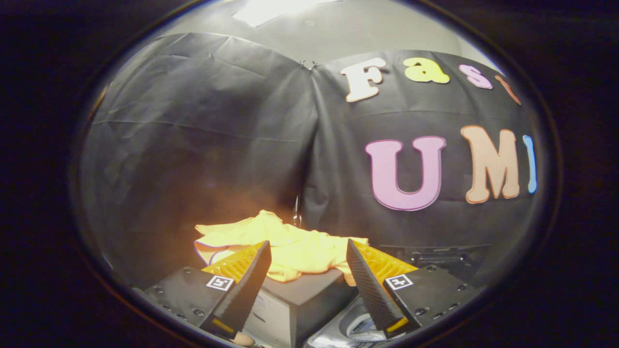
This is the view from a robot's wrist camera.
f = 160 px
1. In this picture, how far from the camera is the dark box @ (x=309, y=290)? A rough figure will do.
166 mm.
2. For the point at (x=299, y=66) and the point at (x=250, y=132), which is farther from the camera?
The point at (x=299, y=66).
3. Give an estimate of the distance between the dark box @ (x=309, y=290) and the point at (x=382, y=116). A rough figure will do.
652 mm.
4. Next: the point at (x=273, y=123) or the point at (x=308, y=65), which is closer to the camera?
The point at (x=273, y=123).
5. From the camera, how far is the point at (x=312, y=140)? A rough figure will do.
672 mm.
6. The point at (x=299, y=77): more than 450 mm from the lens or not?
Yes.
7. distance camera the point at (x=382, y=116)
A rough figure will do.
537 mm.
